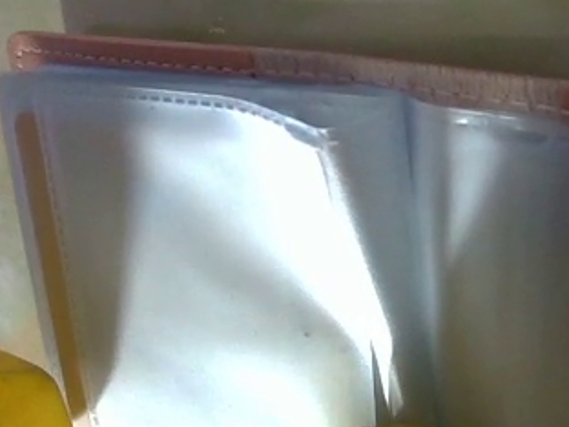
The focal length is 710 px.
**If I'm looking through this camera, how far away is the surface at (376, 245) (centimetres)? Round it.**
Around 8 cm

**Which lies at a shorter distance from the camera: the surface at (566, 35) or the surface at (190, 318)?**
The surface at (566, 35)

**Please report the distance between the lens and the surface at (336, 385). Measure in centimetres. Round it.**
Around 9 cm

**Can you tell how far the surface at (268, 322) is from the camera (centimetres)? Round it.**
Around 10 cm

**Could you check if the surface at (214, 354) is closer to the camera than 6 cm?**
No

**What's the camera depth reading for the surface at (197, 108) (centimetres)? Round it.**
Around 9 cm

